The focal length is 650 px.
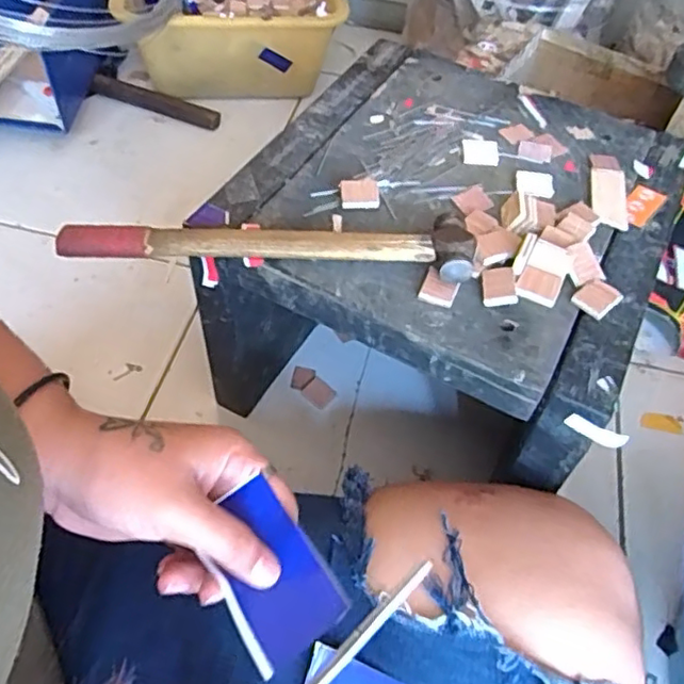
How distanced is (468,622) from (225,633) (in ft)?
0.373

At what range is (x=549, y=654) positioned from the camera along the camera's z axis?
1.032 ft

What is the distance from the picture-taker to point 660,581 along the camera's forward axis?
0.507m

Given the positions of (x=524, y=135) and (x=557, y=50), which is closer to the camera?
(x=524, y=135)

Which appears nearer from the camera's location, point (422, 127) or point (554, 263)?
point (554, 263)

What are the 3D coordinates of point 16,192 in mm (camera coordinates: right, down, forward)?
(-356, -164, 714)

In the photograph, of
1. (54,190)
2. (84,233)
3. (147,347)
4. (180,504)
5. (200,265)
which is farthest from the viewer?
(54,190)

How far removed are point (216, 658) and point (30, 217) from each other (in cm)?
55.5

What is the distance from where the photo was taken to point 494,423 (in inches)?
22.19

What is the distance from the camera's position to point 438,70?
1.754 feet

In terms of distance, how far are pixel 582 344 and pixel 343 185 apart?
18.0 cm

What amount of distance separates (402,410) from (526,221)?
226 mm

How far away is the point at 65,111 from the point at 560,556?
0.722m

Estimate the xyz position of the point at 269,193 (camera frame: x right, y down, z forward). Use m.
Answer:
(-0.048, -0.098, 0.432)

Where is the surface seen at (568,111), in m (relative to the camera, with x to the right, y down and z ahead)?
(0.178, -0.181, 0.513)

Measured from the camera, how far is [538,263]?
1.296 feet

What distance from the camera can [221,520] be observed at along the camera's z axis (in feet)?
0.898

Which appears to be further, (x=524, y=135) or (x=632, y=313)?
(x=524, y=135)

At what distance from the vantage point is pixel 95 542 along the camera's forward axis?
0.303m

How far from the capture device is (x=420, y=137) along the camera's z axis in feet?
1.563

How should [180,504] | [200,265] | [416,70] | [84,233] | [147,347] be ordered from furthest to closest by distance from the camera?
[147,347], [416,70], [200,265], [84,233], [180,504]

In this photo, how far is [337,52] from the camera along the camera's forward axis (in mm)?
959

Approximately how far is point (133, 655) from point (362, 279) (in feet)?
0.750
